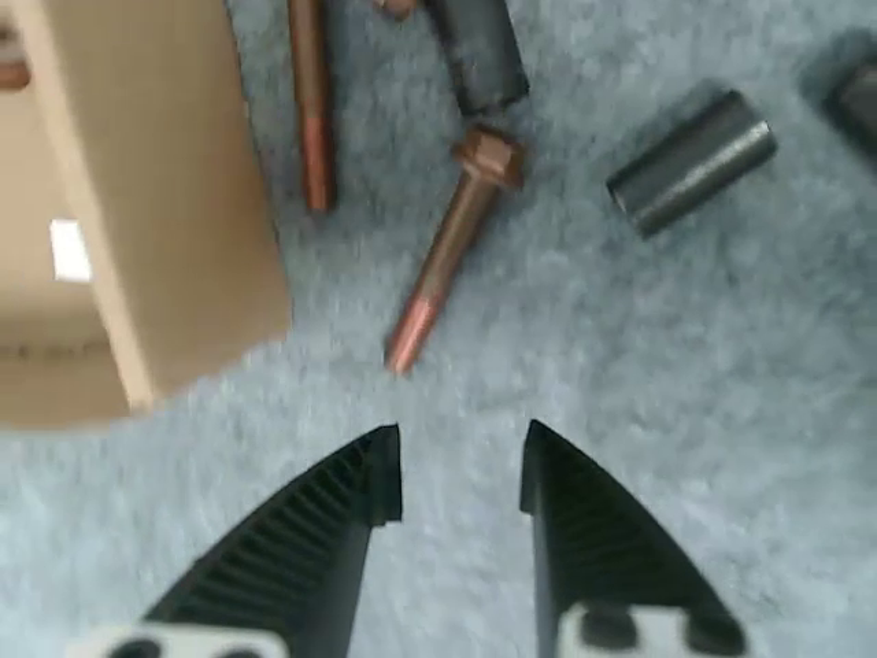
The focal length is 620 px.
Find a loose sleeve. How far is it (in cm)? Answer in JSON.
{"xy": [694, 158], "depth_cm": 13.8}
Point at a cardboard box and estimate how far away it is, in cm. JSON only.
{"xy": [152, 206], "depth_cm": 14.5}
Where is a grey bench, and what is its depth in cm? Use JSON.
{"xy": [657, 413], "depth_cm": 17.5}
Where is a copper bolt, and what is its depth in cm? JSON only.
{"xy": [447, 252], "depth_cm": 16.8}
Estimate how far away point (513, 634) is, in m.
0.213
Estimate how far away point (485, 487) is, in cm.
19.8
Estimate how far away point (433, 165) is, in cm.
17.2
